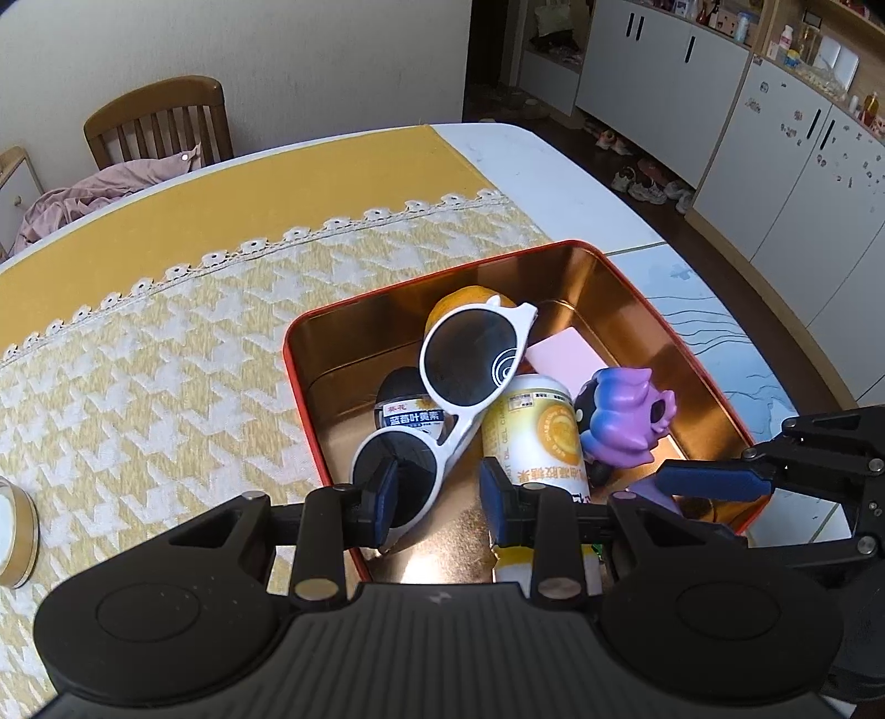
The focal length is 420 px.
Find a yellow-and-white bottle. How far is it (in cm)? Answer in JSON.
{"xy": [534, 432], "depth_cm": 17.1}
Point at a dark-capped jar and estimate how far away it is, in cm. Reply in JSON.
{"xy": [406, 406], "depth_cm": 20.4}
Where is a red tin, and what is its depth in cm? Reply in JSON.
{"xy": [310, 354], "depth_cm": 20.4}
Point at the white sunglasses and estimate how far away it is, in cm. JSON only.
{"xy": [470, 354], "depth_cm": 17.7}
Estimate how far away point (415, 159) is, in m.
0.393
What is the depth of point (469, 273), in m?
0.216
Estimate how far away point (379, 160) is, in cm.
38.8
